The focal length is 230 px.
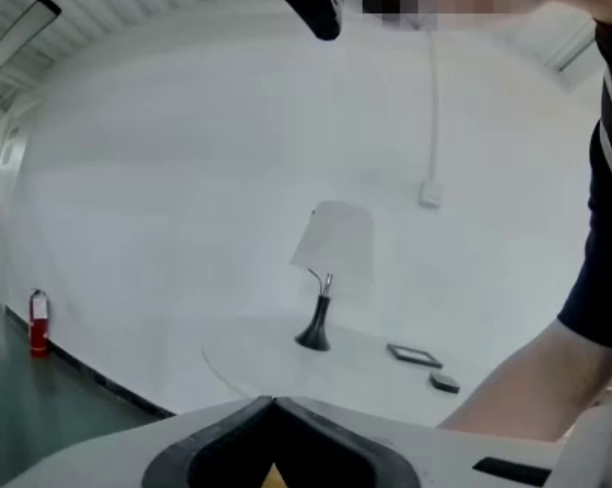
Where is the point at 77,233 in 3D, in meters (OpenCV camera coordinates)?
(-1.311, -0.125, 0.948)

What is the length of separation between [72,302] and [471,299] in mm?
2050

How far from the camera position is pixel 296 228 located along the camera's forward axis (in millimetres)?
884

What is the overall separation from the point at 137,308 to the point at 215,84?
1173mm

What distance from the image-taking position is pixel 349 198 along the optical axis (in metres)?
0.889

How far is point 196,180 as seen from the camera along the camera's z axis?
93.2 cm

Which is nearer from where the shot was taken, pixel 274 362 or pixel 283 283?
pixel 274 362

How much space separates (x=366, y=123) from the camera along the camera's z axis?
923 millimetres

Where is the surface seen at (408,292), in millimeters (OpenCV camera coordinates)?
(393, 172, 838)

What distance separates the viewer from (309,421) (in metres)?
0.074

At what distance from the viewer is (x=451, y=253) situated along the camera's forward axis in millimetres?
848

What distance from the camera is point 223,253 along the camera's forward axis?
2.907 feet

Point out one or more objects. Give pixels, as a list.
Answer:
- red fire extinguisher [38,323]

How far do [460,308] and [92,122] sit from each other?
223.7cm

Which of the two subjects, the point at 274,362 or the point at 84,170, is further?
the point at 84,170

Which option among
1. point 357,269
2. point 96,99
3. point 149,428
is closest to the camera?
point 149,428

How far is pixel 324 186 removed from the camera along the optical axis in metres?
0.899

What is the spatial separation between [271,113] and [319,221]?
685 millimetres
